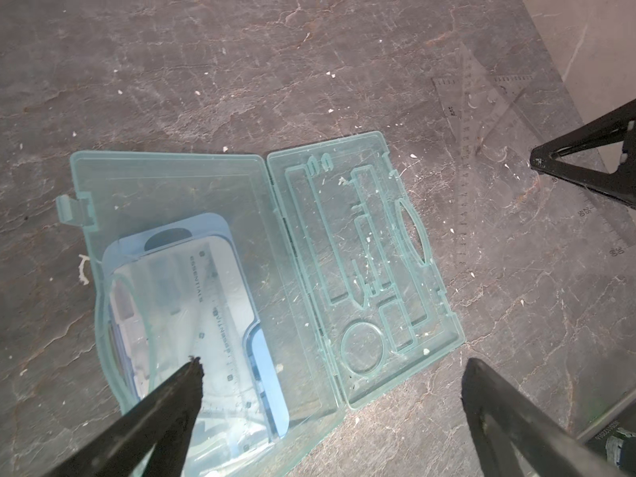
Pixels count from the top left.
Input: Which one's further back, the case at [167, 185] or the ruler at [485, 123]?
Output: the ruler
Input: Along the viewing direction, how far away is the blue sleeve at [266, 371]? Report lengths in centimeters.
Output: 23.9 cm
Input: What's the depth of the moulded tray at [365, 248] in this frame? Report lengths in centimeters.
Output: 30.3 cm
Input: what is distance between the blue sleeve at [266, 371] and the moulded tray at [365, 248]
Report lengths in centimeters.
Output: 15.4 cm
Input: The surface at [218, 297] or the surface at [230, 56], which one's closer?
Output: the surface at [218, 297]
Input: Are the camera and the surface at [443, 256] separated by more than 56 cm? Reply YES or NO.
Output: NO
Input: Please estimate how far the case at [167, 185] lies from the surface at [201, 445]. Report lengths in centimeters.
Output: 21.5 cm
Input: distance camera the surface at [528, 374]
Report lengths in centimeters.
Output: 31.4 cm
